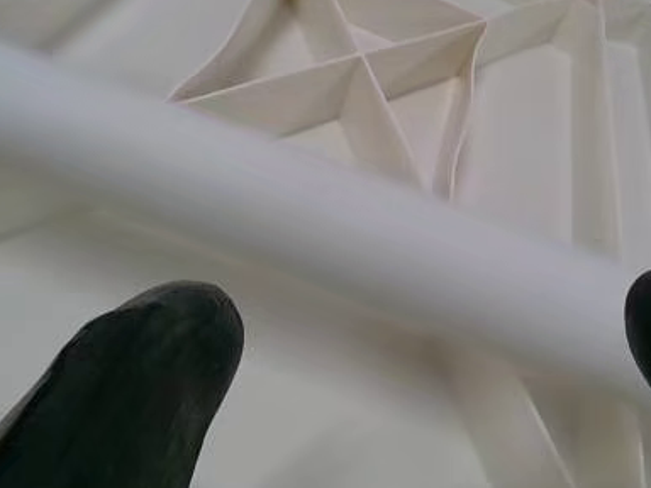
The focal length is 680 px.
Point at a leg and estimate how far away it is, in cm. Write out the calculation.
Pixel: (260, 212)
Edge pixels: (233, 247), (273, 139)
Apparent span = √((273 − 233)² + (247 − 139)²) = 115 px
Physical span ≈ 2.5 cm
Distance = focal length × physical span ÷ apparent span = 680 × 2.5 ÷ 115 = 14.8 cm
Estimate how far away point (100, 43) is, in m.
0.24
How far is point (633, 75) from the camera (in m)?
0.36
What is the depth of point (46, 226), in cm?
18.2
